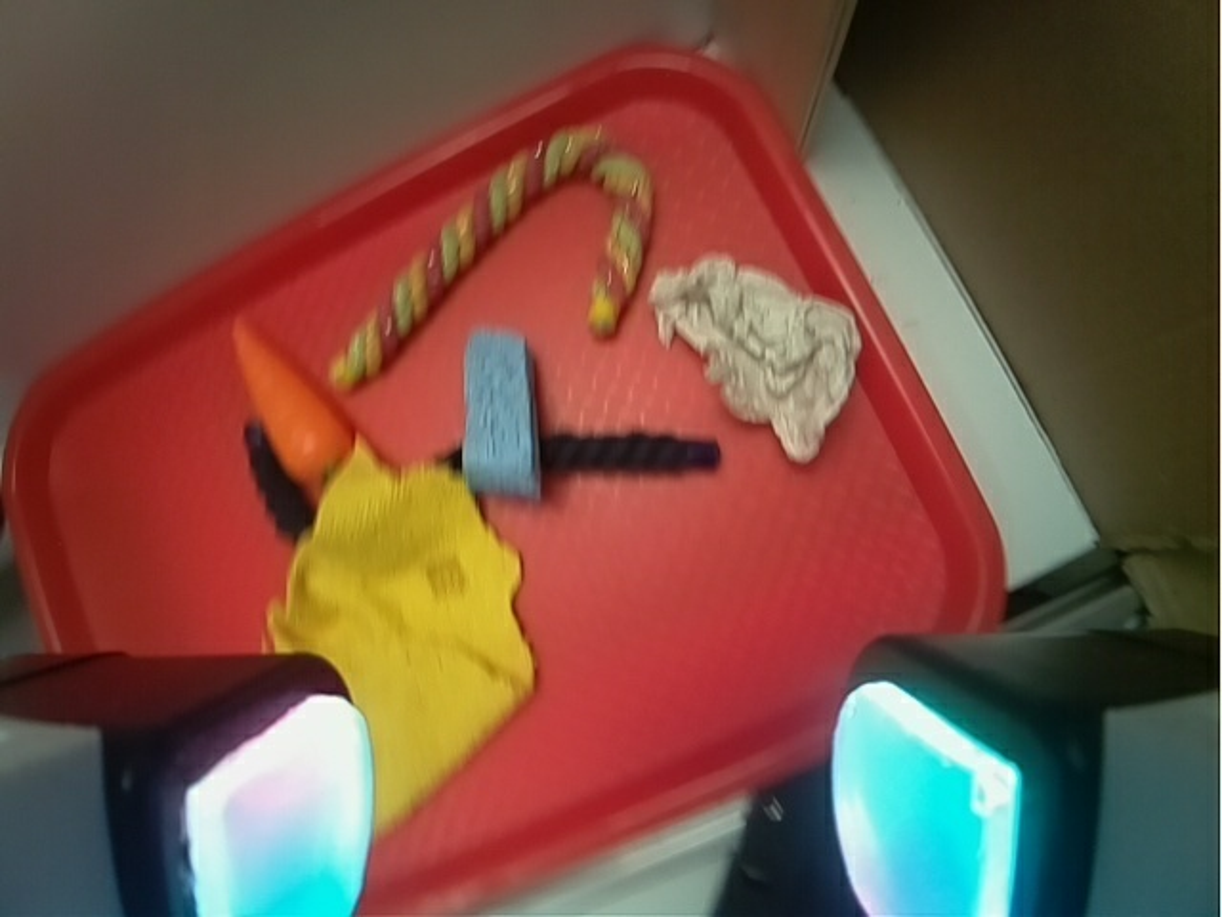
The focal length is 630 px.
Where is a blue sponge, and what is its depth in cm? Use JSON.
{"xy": [503, 434], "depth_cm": 24.1}
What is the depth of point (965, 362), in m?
0.259
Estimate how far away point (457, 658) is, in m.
0.265
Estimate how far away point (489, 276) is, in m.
0.283
